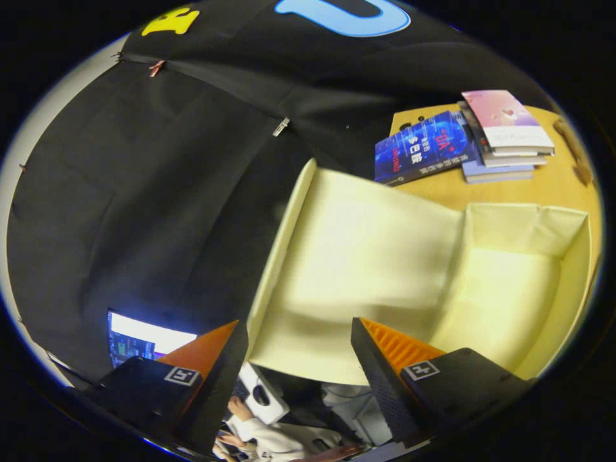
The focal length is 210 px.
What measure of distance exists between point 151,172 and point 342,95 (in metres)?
0.789

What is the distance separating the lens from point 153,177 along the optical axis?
55.3 cm

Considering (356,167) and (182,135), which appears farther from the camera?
(356,167)

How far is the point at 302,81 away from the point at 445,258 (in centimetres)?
85.1

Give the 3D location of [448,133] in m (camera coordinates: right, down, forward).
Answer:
(0.314, -0.252, 0.343)

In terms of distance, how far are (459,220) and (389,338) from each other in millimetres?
179

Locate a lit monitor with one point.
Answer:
(140,340)

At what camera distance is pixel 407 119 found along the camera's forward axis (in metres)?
0.580

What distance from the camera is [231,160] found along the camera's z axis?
2.323 feet

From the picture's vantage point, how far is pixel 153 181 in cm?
55.3

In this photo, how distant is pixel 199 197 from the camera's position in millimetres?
652

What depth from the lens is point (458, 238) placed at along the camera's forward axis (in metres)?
0.192

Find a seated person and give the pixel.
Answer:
(269, 436)

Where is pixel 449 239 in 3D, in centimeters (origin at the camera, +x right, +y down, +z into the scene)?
(15.6, 0.9, 19.5)

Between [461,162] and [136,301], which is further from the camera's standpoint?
[136,301]

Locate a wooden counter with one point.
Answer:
(551,186)

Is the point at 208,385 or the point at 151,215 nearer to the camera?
the point at 208,385

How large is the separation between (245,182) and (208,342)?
28.61 inches

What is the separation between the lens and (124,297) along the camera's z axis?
48.7 centimetres

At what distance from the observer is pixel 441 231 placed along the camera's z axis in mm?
196
